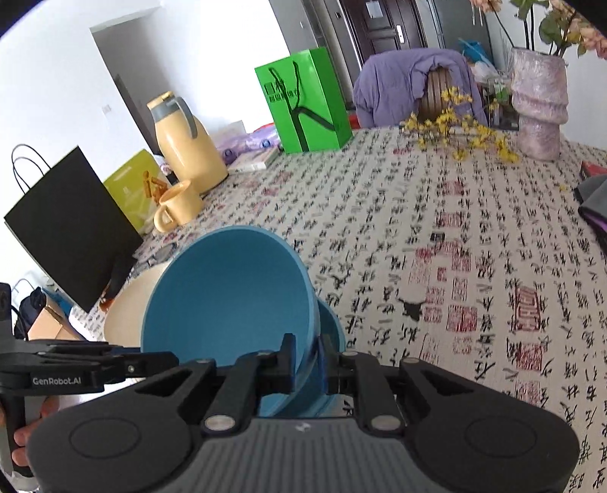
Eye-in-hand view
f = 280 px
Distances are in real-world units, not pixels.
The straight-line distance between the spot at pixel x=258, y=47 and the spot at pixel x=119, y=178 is 262.3 centimetres.
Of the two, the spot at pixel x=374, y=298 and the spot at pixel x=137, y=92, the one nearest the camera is the spot at pixel x=374, y=298.
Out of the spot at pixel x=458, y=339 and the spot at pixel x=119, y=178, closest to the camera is the spot at pixel x=458, y=339.
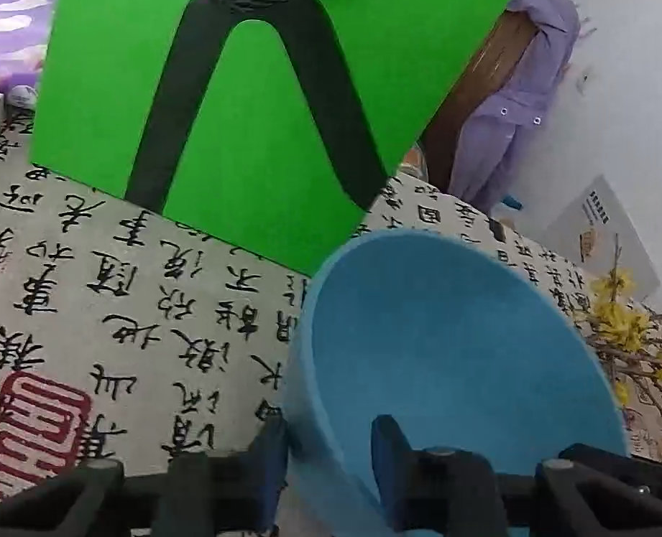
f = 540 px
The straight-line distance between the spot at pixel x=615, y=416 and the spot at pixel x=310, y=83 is 18.9 centimetres.
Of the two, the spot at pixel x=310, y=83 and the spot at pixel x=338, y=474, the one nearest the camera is the spot at pixel x=338, y=474.
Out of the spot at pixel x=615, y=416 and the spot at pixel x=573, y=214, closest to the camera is the spot at pixel x=615, y=416.
